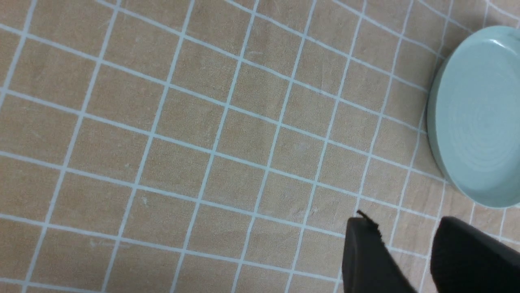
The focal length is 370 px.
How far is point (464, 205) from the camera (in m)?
0.404
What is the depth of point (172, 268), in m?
0.277
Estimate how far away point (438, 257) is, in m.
0.110
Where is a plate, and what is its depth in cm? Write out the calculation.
Location: (473, 101)
Opposite edges: (473, 33), (473, 199)
Span in pixels = 199 - 33 = 166 px
Real span: about 17.1 cm
Depth = focal length * real span / span in pixels = 370 * 17.1 / 166 = 38.1 cm
